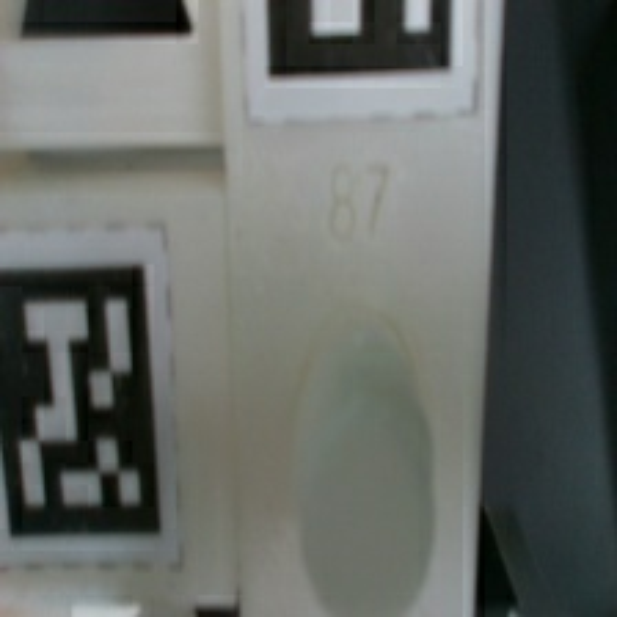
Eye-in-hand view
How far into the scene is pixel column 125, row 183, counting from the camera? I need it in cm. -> I'd estimate 5.8 cm.
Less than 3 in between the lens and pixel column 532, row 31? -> Nope.
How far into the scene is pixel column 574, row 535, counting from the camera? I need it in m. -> I'd say 0.163 m.
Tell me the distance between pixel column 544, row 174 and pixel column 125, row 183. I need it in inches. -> Best guess: 5.3 in.
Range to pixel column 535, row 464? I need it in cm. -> Approximately 15.9 cm.
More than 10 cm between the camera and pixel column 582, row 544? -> Yep.
